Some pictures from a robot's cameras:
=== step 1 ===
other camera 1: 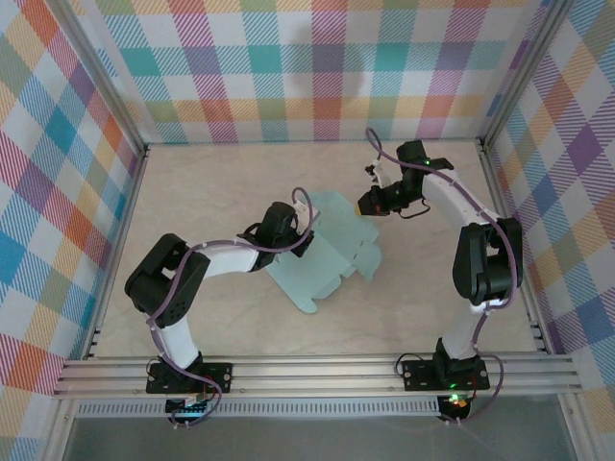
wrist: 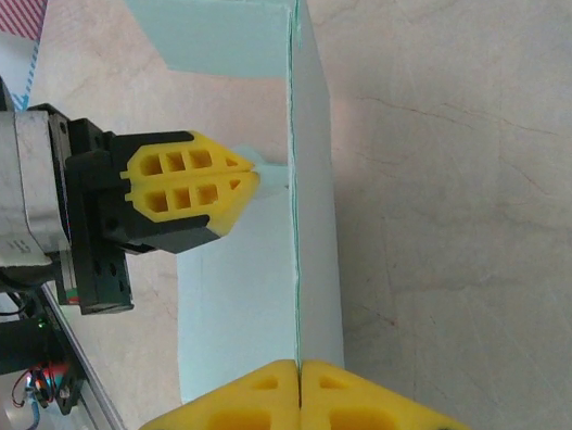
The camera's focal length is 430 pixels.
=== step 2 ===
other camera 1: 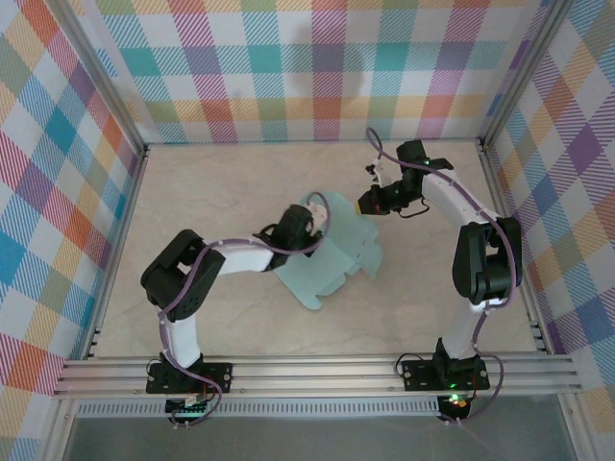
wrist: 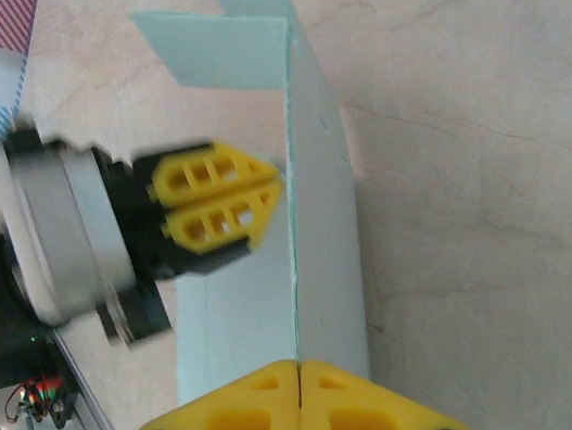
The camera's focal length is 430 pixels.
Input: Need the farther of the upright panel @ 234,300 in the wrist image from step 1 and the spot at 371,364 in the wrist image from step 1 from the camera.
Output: The upright panel @ 234,300 in the wrist image from step 1.
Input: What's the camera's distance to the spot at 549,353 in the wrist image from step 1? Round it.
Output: 0.18 meters.
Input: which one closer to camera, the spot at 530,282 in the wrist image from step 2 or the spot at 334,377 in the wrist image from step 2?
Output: The spot at 334,377 in the wrist image from step 2.
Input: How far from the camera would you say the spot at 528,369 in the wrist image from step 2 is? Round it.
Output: 0.18 meters.
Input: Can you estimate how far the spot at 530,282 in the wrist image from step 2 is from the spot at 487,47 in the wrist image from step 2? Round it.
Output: 0.11 meters.
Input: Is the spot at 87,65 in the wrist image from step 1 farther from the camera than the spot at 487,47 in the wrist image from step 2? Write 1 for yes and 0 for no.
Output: 1
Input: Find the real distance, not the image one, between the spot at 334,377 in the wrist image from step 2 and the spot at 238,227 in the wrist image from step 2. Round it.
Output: 0.13 meters.
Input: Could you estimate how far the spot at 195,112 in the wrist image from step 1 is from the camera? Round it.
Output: 0.36 meters.
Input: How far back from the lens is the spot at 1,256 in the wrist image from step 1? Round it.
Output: 0.16 meters.
